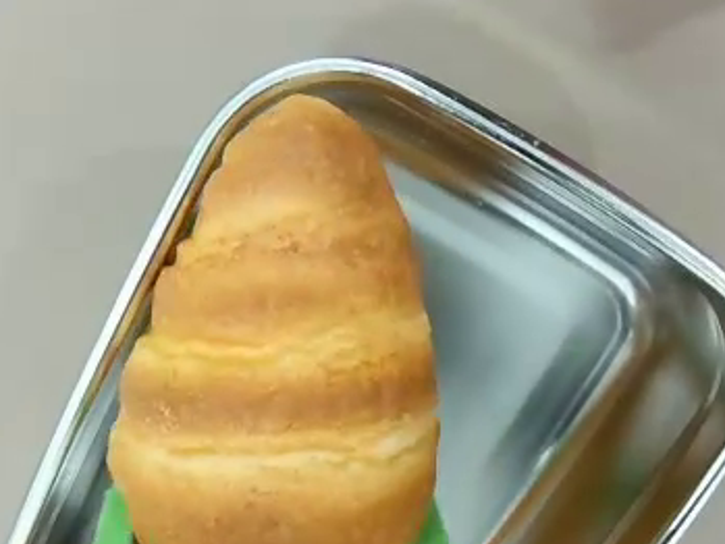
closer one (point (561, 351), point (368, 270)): Point (368, 270)
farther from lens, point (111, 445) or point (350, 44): Point (350, 44)
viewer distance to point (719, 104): 18 cm
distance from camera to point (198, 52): 18 cm
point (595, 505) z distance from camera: 19 cm
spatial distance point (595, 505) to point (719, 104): 11 cm
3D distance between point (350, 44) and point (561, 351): 10 cm
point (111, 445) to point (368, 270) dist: 5 cm
